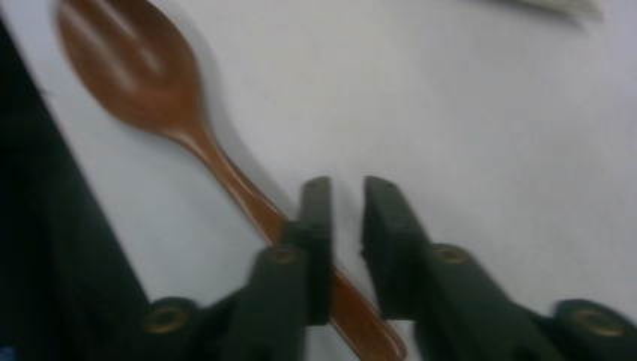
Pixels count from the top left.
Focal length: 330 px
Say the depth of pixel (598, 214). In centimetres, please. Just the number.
11.9
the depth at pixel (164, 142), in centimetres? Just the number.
13.1
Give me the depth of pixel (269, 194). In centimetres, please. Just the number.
12.7
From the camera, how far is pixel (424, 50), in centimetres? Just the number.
12.7
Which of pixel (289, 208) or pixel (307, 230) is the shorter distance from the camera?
pixel (307, 230)
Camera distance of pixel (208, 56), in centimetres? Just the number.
13.2
